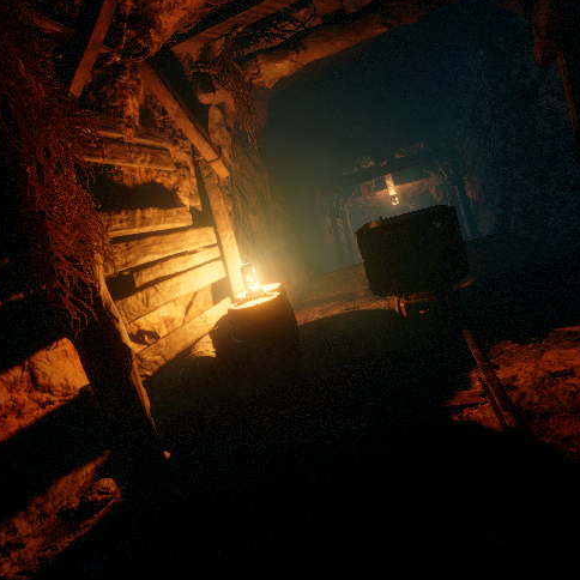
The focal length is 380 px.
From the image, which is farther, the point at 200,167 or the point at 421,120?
the point at 421,120

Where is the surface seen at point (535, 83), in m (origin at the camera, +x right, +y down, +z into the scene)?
(3.87, -3.27, 5.99)

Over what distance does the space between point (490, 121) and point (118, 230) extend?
8.41 metres

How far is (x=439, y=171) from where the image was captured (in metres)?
14.3

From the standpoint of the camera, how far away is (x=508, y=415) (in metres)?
2.66

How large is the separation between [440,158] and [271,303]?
35.4 feet

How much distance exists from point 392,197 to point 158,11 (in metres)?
13.6

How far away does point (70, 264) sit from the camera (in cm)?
263

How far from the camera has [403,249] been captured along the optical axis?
13.6ft

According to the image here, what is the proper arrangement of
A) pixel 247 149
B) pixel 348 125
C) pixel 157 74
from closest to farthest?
pixel 157 74, pixel 247 149, pixel 348 125

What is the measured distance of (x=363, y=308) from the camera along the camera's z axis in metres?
6.38

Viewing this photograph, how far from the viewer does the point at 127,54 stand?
3598mm

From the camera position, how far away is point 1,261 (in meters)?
2.82

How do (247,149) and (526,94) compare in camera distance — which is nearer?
(526,94)

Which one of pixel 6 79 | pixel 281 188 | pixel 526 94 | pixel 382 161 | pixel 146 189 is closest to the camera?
pixel 6 79

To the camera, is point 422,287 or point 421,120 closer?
point 422,287

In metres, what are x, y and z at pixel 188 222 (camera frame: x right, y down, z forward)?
(-1.27, -0.85, 4.70)

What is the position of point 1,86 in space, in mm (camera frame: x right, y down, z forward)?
(-1773, -1249, 2207)

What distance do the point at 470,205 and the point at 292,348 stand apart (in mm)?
10629

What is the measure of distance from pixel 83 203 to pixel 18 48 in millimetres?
1027

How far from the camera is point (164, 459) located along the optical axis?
3166 millimetres

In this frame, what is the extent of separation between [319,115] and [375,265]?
24.8ft

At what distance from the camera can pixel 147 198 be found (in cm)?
431
